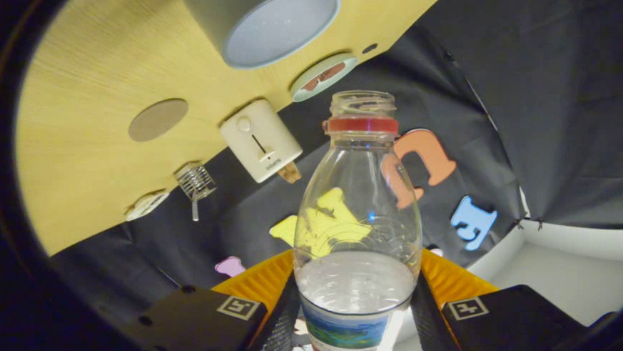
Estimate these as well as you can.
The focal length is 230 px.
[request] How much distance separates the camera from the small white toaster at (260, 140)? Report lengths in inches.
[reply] Around 19.0 inches.
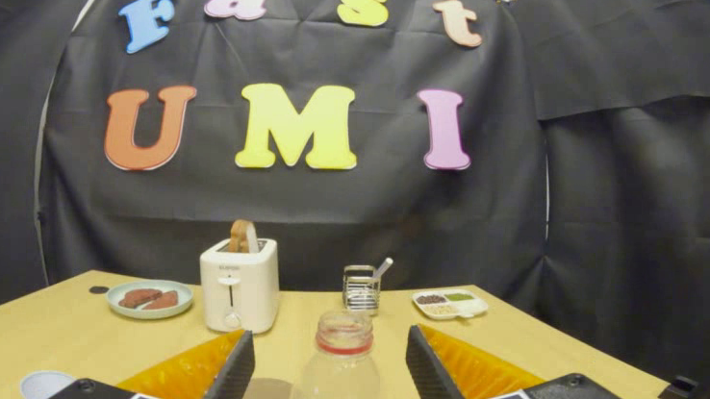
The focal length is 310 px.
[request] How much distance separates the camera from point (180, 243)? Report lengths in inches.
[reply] Around 30.6 inches.
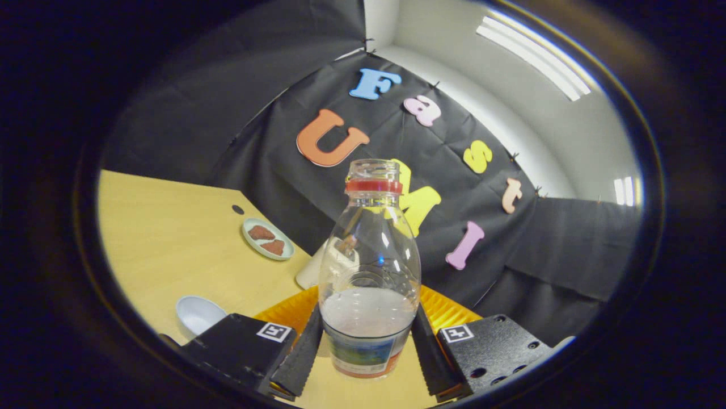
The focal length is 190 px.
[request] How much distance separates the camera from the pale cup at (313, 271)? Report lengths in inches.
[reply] Around 18.4 inches.
